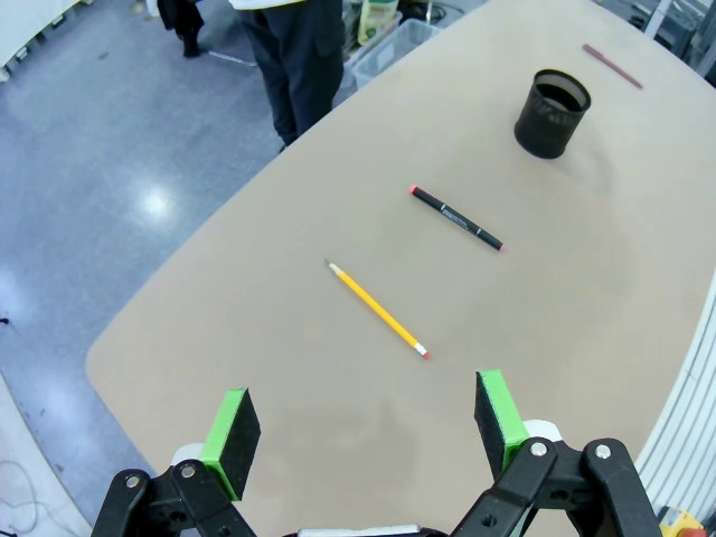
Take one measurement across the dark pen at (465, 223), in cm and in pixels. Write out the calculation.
Physical size ≈ 13.2 cm
Edge pixels: (412, 188), (501, 248)
Apparent size = √((501 - 412)² + (248 - 188)²) = 107 px
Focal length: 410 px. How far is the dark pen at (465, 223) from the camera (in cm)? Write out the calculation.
Depth = focal length · physical size / apparent size = 410 · 13.2 / 107 = 50.6 cm
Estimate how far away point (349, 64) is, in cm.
162.4
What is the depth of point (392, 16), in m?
1.653
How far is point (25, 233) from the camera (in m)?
1.622
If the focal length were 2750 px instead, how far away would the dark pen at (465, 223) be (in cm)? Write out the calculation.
Depth = focal length · physical size / apparent size = 2750 · 13.2 / 107 = 339.3 cm
